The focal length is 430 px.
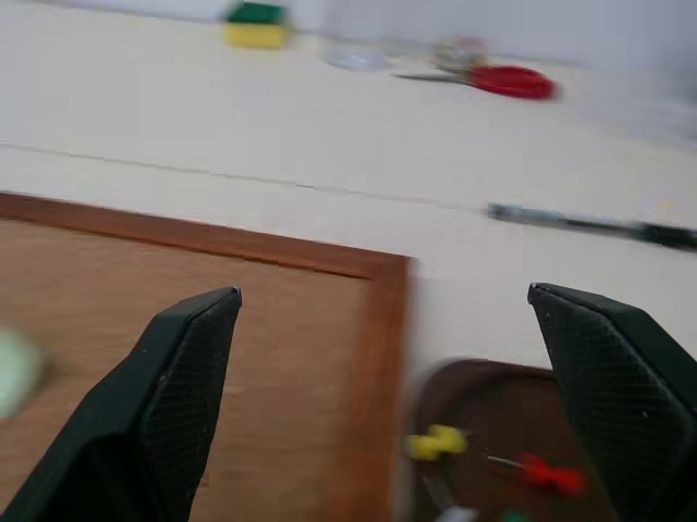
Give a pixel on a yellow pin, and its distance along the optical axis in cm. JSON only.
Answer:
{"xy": [435, 443], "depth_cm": 12.9}

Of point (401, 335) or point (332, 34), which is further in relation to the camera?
point (332, 34)

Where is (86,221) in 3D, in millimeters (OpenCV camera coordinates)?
(-116, -18, 194)

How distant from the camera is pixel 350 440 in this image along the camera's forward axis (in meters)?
0.12

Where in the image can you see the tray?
(490, 396)

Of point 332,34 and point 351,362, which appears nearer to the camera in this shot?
point 351,362

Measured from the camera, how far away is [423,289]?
0.20 m

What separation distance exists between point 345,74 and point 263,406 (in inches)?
15.22

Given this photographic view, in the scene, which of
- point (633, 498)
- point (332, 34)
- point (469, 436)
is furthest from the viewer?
point (332, 34)

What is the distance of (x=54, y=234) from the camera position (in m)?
0.19

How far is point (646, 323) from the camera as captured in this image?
0.07 meters

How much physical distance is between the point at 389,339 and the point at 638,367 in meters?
0.10

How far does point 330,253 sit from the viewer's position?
0.618 feet

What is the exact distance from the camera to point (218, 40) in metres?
0.49

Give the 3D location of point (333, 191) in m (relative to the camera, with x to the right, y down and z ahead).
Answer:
(-0.005, -0.042, 0.258)

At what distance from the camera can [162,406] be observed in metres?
0.06

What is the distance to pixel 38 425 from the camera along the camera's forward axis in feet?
0.40

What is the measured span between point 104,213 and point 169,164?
7.8cm

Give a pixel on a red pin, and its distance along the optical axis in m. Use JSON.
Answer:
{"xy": [541, 474], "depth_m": 0.123}
